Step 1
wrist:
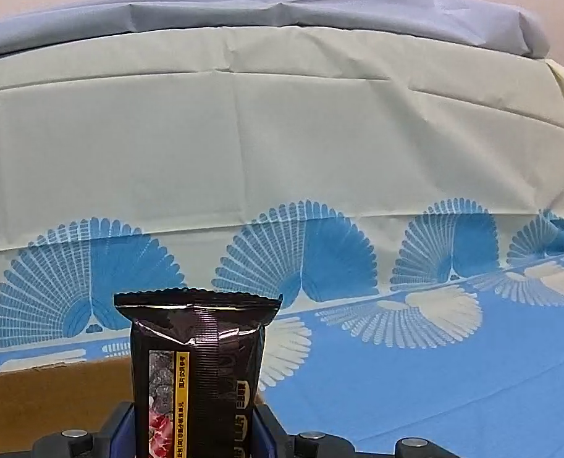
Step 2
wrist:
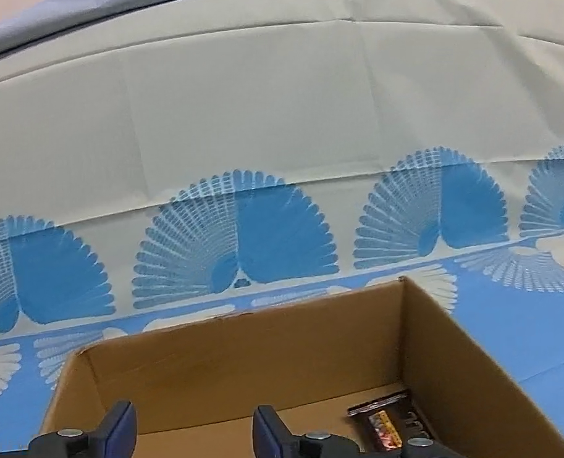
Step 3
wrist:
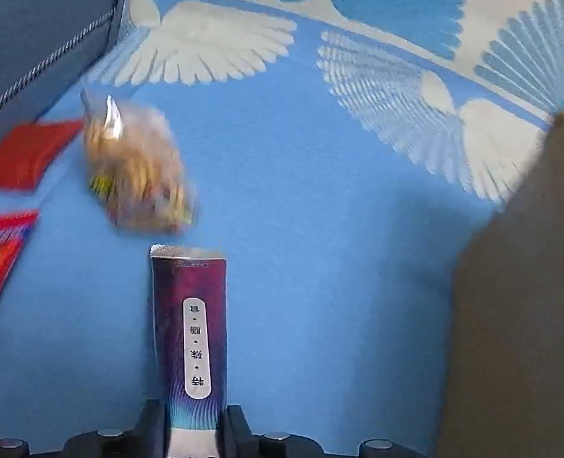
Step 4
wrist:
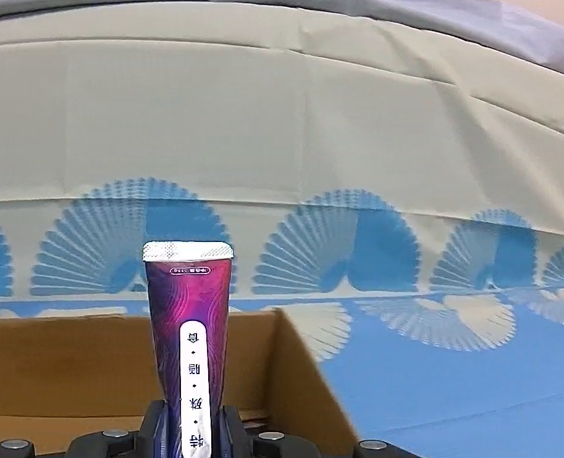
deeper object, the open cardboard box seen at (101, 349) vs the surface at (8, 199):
The surface at (8, 199)
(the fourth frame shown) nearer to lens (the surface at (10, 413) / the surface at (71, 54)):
The surface at (10, 413)
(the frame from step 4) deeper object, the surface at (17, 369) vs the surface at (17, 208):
The surface at (17, 208)
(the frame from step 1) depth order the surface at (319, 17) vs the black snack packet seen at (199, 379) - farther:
The surface at (319, 17)
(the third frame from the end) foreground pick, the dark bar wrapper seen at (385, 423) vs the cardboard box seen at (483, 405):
The cardboard box
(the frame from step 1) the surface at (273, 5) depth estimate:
66.2 cm
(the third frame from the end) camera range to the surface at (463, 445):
27.8 cm
